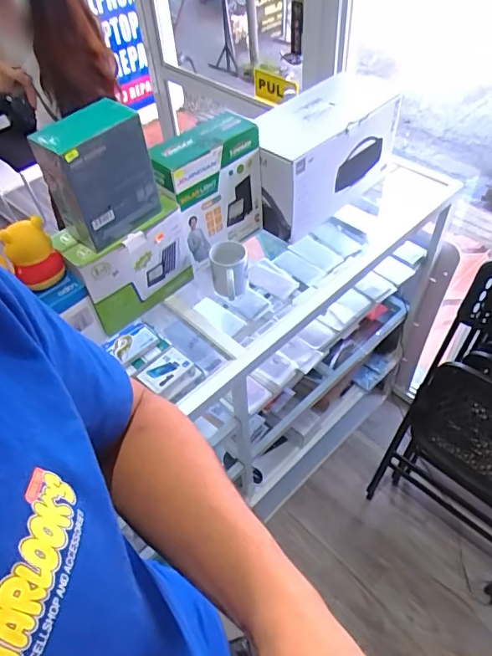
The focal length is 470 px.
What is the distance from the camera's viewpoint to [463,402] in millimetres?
1335

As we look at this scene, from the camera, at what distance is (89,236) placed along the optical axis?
804mm

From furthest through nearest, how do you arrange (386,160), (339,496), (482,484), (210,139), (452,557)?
(339,496) → (452,557) → (482,484) → (386,160) → (210,139)

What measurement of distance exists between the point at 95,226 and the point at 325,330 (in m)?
0.691

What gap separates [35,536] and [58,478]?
3.1 cm

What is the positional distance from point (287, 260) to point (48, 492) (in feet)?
4.105

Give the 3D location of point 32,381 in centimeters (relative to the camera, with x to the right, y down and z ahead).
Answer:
(-11.0, 2.7, 24.4)

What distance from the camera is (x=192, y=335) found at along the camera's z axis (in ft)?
4.047

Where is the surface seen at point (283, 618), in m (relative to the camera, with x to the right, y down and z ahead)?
(0.018, 0.140, 0.228)

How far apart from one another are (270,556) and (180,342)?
3.268ft

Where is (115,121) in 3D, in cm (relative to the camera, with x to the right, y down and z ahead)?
(-20.5, -32.5, 74.4)

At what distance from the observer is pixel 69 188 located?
0.744 meters

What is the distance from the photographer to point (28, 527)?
0.197m

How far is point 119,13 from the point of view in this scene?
2.102 m

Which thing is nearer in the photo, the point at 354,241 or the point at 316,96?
the point at 316,96

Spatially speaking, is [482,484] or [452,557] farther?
[452,557]

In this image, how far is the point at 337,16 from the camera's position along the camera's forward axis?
0.992 meters

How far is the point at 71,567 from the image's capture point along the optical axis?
20.5 centimetres

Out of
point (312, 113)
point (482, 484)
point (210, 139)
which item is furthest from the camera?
point (482, 484)

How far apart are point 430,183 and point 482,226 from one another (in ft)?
5.141

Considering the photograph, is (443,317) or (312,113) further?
(443,317)

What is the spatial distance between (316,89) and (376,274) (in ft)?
1.679

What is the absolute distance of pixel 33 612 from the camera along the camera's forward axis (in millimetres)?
184
